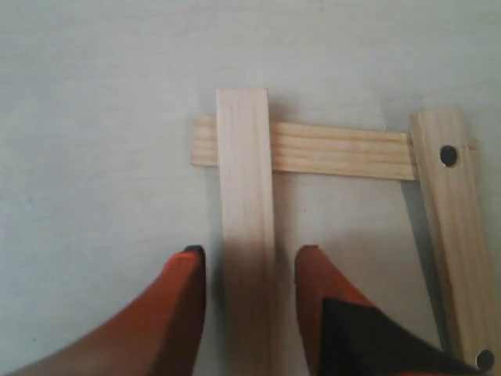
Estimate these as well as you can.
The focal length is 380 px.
Q1. How far left or right of the fingertips is the holed stick @ (449, 228)? (Unit: m)
A1. 0.070 meters right

Q2. How far must you still advance to be level with the holed stick @ (449, 228)? (Unit: m)
A2. 0.022 meters

